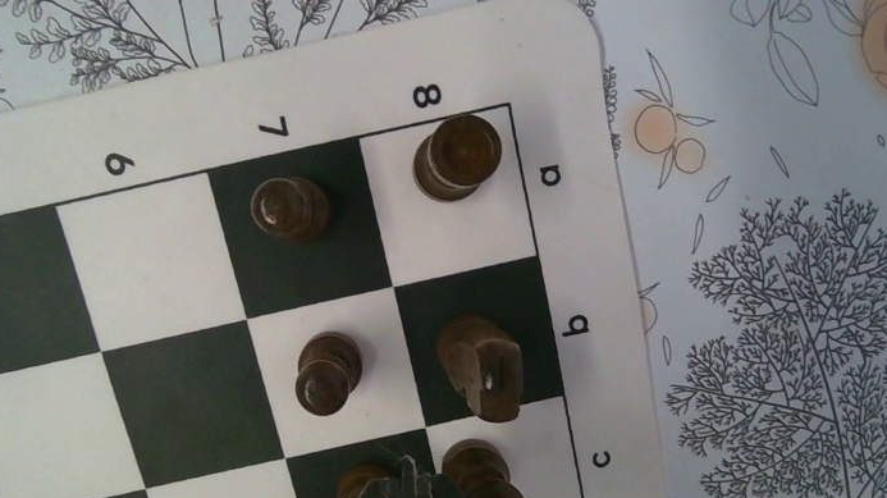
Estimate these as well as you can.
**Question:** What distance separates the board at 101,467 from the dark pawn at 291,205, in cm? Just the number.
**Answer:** 9

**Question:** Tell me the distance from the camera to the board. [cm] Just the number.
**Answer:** 14

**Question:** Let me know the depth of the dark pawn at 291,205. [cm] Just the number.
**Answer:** 11

